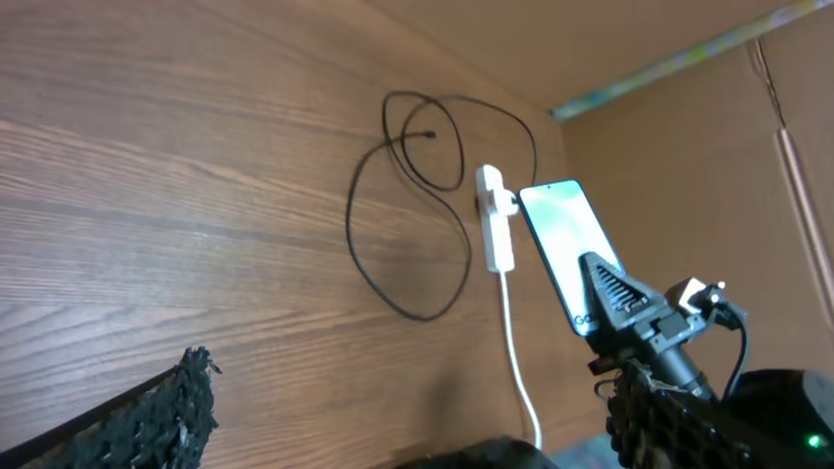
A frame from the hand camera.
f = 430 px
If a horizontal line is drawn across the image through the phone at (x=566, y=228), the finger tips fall below it.
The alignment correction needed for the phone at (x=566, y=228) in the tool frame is 14.9 centimeters to the right and 10.9 centimeters down.
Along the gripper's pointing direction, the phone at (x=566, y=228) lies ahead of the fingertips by 31.4 centimeters.
